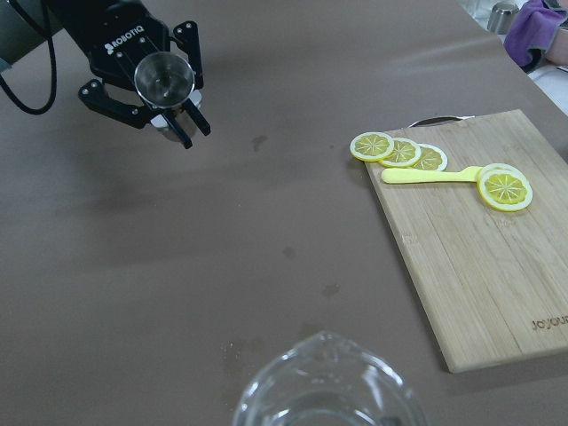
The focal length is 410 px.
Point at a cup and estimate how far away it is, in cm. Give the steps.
Location: (164, 77)
Opposite edges: (144, 99), (184, 59)
Size in the image = √((184 - 144)² + (99 - 59)²) = 57 px
Real size ≈ 5.2 cm
Depth = focal length · real size / size in the image = 410 · 5.2 / 57 = 37.4 cm
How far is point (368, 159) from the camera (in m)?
0.54
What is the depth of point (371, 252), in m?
0.47
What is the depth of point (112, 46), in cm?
39.5
